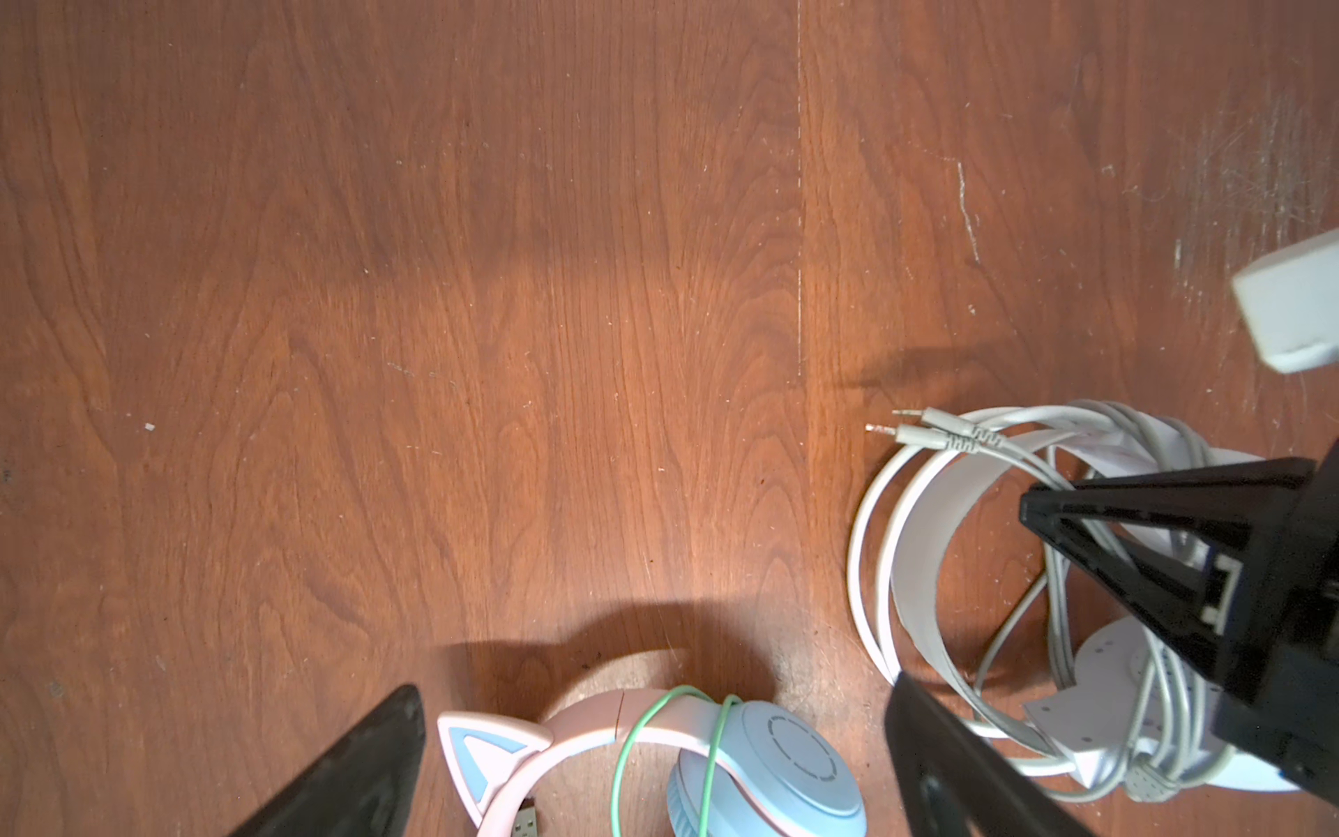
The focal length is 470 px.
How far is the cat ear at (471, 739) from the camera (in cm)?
20.7
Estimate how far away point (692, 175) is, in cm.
24.5
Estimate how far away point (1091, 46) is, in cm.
27.2
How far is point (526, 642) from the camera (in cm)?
24.3
